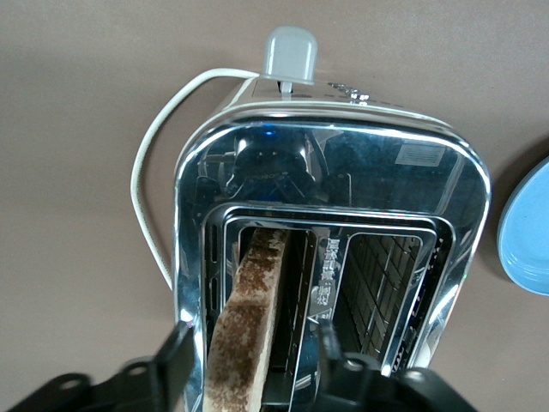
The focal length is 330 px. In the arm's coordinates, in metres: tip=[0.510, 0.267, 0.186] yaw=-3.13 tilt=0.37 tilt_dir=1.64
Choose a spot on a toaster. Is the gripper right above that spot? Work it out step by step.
Toaster: pixel (378, 189)
Where the gripper would land: (256, 335)
Error right in the image ≈ 0.056 m
Error up in the image ≈ 0.070 m
Image right, in the arm's axes = (cos(yaw), sin(yaw)) = (cos(-3.13), sin(-3.13)) = (-1.000, -0.012)
Image up, in the arm's axes = (-sin(yaw), cos(yaw)) = (0.012, -1.000)
Move = error right × image right + error up × image up = 0.056 × (-1.000, -0.012) + 0.070 × (0.012, -1.000) = (-0.055, -0.071) m
Target = tip + move = (0.510, 0.267) + (-0.055, -0.071) = (0.455, 0.196) m
Length of the move = √((-0.055)² + (-0.071)²) = 0.090 m
Lined up (within 0.02 m)? 0.090 ≥ 0.02, so no
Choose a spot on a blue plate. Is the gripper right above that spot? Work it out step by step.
Blue plate: pixel (523, 232)
Where the gripper would land: (256, 335)
Error right in the image ≈ 0.287 m
Error up in the image ≈ -0.059 m, ignoring height (the point only appears above the landing spot because of the viewpoint)
Image right, in the arm's axes = (cos(yaw), sin(yaw)) = (cos(-3.13), sin(-3.13)) = (-1.000, -0.012)
Image up, in the arm's axes = (-sin(yaw), cos(yaw)) = (0.012, -1.000)
Move = error right × image right + error up × image up = 0.287 × (-1.000, -0.012) + (-0.059) × (0.012, -1.000) = (-0.288, 0.056) m
Target = tip + move = (0.510, 0.267) + (-0.288, 0.056) = (0.222, 0.323) m
Length of the move = √((-0.288)² + 0.056²) = 0.293 m
Lined up (within 0.02 m)? 0.293 ≥ 0.02, so no
